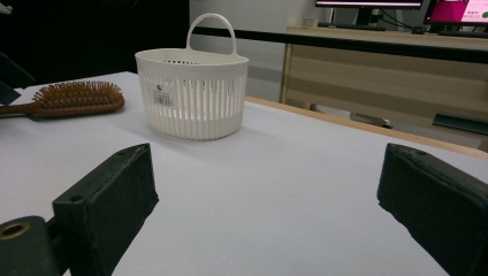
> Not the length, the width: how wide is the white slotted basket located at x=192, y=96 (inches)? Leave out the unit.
5.6
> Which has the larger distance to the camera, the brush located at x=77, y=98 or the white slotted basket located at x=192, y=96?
brush
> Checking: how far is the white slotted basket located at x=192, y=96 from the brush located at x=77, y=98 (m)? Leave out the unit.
0.224
